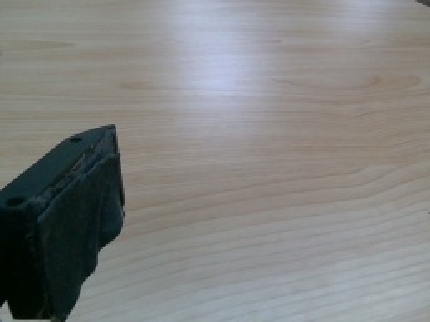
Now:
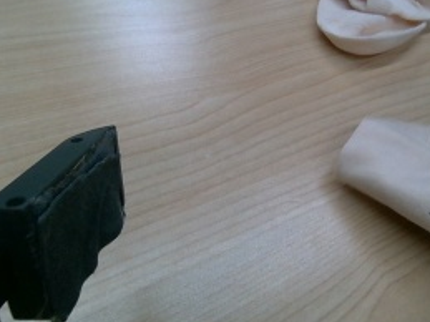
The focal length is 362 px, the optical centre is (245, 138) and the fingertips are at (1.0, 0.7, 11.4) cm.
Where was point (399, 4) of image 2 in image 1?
out of view
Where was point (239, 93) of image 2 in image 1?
[394, 166]
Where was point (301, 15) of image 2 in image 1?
out of view
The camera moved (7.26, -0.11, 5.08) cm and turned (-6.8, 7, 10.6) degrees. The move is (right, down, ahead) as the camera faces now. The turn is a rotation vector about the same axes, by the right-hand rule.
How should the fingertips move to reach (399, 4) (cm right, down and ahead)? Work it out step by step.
Match in image 1: out of view, so can't triangulate
Depth ≈ 25.9 cm
Right of the camera = (x - centre x) × depth / focal length = (399 - 245) × 25.9 / 362 = 11.0 cm
Down from the camera = (y - centre y) × depth / focal length = (4 - 138) × 25.9 / 362 = -9.6 cm
Offset = (right, down, depth) - fingertips = (11.0, -9.6, 25.9) - (1.0, 0.7, 11.4) = (10.0, -10.3, 14.5) cm
Between the fingers? no
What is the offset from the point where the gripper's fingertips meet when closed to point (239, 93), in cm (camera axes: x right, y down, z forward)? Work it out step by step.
Match in image 1: (394, 166)
Lens distortion: small
Without the rotation = (394, 166) rotated by (6.8, -7, -10.6) degrees = (344, 100)
Parallax in x = 344 - 239 = 105 px
Pixels from centre = 344 - 245 = 99 px
Depth = (focal length × move right - pixels from centre × move ahead) / parallax = (362 × 7.26 - 99 × 5.08) / 105 = (2628.12 - 502.92) / 105 = 2125.2 / 105 = 20.2 cm
Right of the camera = (x - centre x) × depth / focal length = (239 - 245) × 20.2 / 362 = -0.3 cm
Down from the camera = (y - centre y) × depth / focal length = (93 - 138) × 20.2 / 362 = -2.5 cm
Offset = (right, down, depth) - fingertips = (-0.3, -2.5, 20.2) - (1.0, 0.7, 11.4) = (-1.3, -3.2, 8.8) cm
Between the fingers? no
